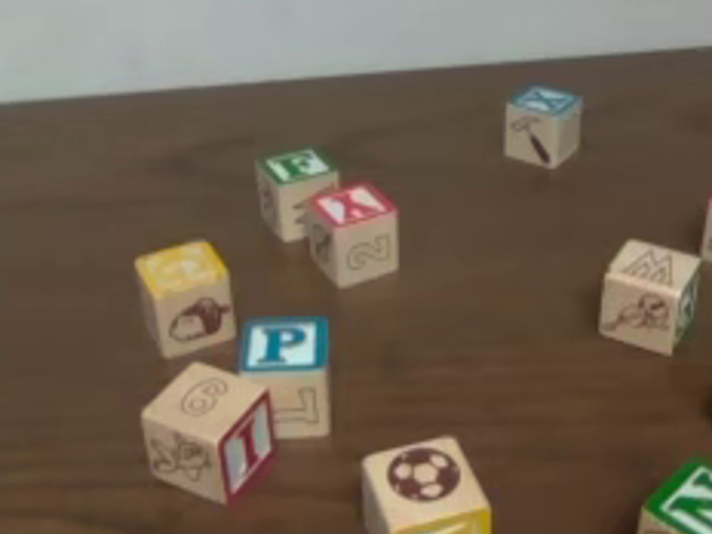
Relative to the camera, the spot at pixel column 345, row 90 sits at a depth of 600 mm.
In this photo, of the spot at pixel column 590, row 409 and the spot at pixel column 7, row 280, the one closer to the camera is the spot at pixel column 590, row 409.
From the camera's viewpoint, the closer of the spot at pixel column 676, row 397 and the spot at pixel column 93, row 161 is the spot at pixel column 676, row 397.
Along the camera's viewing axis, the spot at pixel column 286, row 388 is 343 mm out.
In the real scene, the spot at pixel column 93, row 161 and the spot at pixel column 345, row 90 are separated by 155 mm, point to point.
